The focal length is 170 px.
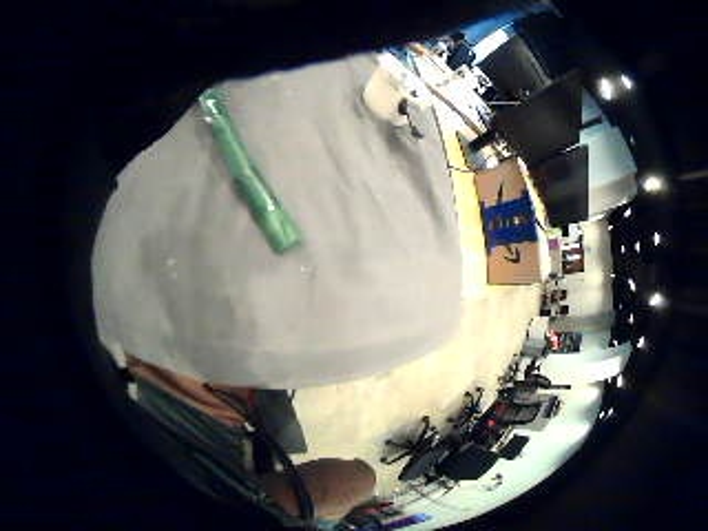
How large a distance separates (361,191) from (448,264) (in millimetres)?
205

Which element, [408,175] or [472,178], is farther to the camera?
[472,178]

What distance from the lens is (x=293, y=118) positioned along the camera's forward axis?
7.92 inches

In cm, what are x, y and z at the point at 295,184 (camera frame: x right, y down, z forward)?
(-7.5, -6.9, 19.3)

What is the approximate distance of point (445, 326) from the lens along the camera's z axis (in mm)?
267

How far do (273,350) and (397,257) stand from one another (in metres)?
0.20

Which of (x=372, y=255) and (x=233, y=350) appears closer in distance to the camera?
(x=233, y=350)

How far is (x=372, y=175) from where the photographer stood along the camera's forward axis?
0.25 m

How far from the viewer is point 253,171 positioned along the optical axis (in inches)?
6.07

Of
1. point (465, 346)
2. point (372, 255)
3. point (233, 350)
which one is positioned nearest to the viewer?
point (233, 350)

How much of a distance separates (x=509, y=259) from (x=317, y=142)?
0.54m

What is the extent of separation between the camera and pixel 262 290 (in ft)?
0.53

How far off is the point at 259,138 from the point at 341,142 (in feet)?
0.38

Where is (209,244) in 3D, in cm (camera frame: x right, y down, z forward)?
(-15.5, 0.3, 14.2)

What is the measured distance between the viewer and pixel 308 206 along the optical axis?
0.20 meters

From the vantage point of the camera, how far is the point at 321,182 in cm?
21.0

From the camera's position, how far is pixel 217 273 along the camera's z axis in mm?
143

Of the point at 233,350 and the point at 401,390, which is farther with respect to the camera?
the point at 401,390

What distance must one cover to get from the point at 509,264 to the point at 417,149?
403mm

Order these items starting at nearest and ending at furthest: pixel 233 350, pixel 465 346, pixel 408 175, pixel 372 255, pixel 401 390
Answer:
pixel 233 350 < pixel 372 255 < pixel 408 175 < pixel 401 390 < pixel 465 346

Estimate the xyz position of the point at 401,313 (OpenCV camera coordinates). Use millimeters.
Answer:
(63, 102, 229)

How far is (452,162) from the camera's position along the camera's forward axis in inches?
17.83

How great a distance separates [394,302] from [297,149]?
0.804 ft
